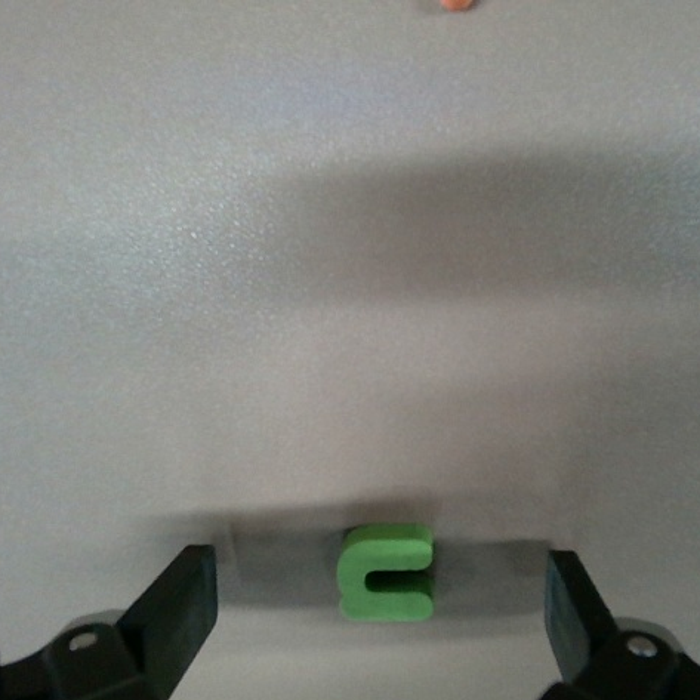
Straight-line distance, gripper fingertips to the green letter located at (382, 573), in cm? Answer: around 1.5cm
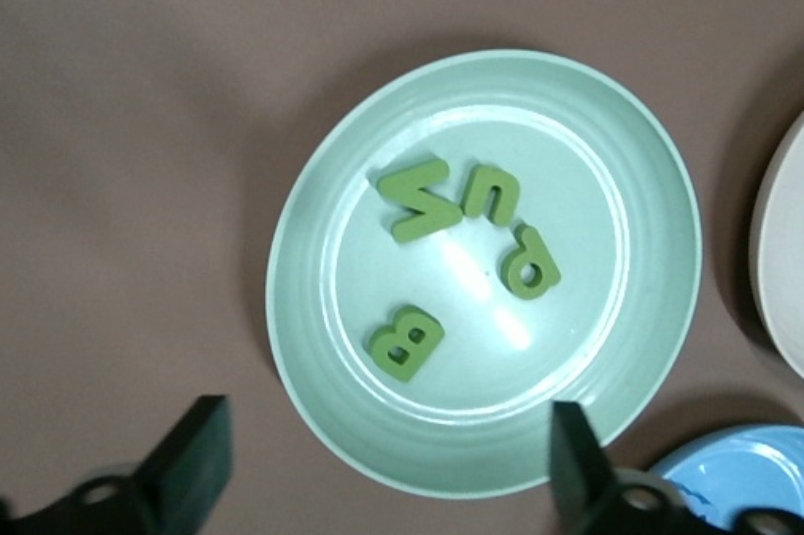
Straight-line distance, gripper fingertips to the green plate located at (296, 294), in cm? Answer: around 9.9cm
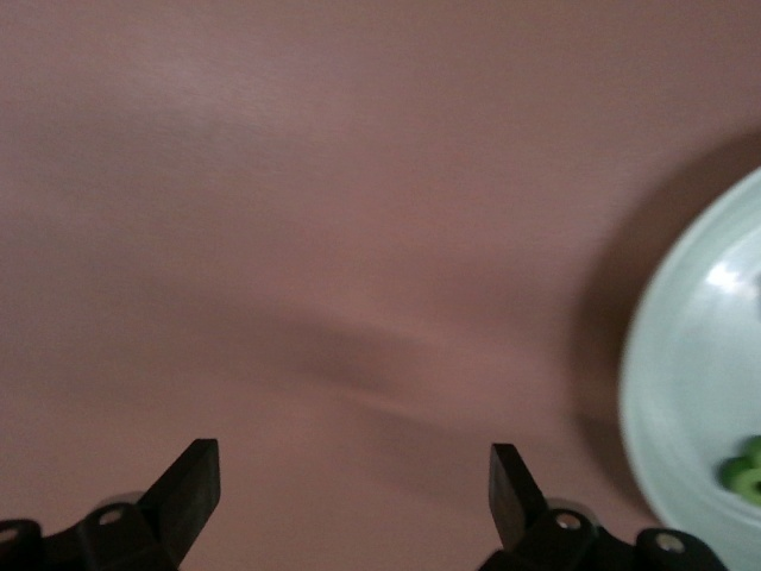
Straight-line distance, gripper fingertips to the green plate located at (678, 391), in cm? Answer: around 14.5cm
